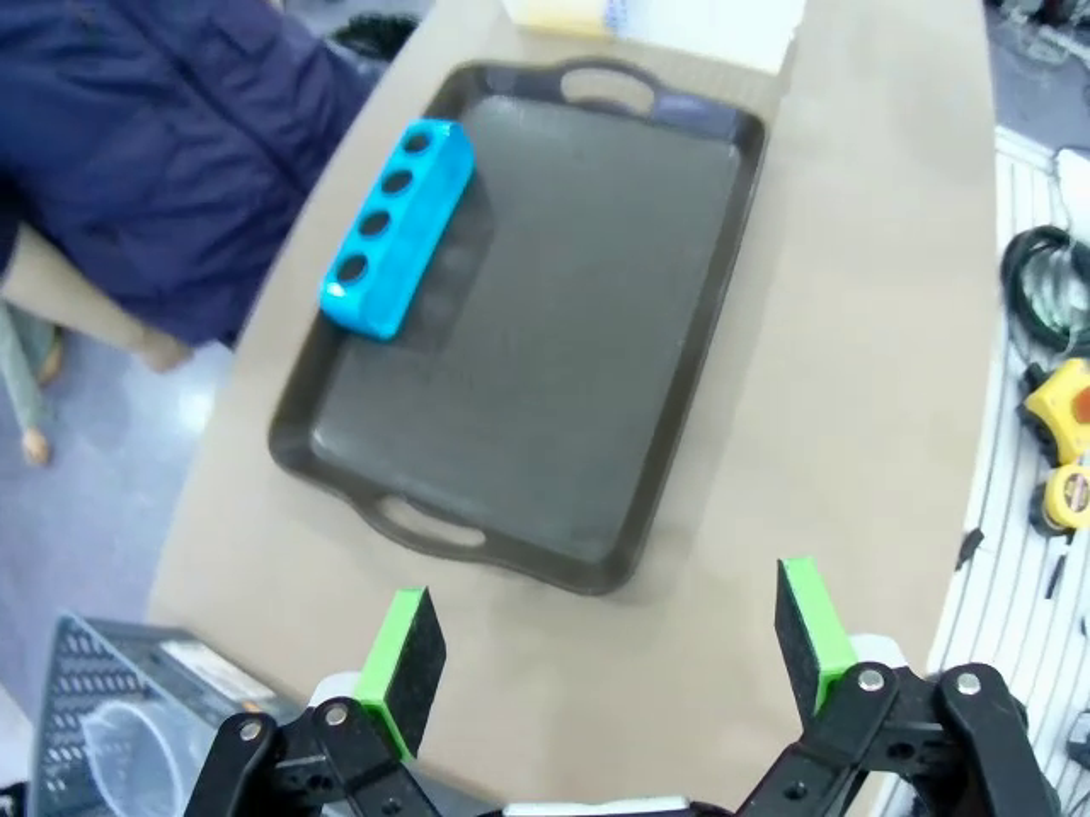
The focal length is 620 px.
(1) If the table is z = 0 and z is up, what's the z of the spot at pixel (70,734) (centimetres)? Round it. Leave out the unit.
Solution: 10
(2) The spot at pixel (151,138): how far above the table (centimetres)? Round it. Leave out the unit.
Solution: 11
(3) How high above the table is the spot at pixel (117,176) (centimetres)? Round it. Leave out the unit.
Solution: 11
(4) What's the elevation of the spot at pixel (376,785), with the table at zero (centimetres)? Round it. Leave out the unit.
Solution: 34
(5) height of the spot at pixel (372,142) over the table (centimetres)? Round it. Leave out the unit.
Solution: 0
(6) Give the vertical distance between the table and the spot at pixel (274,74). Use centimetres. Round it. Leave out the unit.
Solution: 5
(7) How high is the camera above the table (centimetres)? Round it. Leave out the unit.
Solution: 42
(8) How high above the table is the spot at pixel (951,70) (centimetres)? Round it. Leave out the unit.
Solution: 0
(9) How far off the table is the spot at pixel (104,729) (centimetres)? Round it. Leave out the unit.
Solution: 12
